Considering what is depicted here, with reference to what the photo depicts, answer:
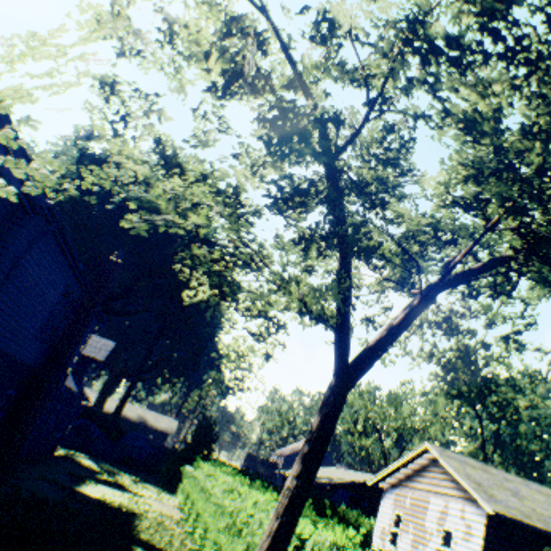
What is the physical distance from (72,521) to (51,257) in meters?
8.02

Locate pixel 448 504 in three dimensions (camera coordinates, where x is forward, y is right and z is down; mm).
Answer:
(22704, 7638, 9698)

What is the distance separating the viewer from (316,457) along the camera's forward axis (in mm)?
9945

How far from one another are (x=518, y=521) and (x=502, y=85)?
1661 centimetres

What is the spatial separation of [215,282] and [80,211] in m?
50.4

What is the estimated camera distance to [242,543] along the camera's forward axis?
515 inches

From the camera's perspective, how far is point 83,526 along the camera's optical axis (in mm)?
17388

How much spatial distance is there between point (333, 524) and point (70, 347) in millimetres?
14781

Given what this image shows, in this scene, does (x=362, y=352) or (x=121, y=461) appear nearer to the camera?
(x=362, y=352)

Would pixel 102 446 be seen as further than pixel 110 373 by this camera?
No

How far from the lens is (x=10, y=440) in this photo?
21332 millimetres

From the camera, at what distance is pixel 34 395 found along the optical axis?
21812 millimetres

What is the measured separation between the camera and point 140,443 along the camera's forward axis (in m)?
49.5

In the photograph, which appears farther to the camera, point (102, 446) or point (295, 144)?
point (102, 446)

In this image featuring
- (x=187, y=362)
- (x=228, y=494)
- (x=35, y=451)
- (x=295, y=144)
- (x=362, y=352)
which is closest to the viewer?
(x=295, y=144)

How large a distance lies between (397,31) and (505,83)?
3.99 meters

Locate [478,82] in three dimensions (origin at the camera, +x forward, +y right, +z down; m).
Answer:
(8.03, 3.52, -3.36)

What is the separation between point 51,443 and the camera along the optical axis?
33.1 metres

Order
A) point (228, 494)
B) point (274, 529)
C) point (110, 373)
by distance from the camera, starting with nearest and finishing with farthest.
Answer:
point (274, 529) < point (228, 494) < point (110, 373)

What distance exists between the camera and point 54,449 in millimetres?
35235

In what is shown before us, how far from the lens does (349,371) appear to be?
10433 mm

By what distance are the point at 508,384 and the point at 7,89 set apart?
174 ft

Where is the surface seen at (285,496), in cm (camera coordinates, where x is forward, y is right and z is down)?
(984, 29, 384)
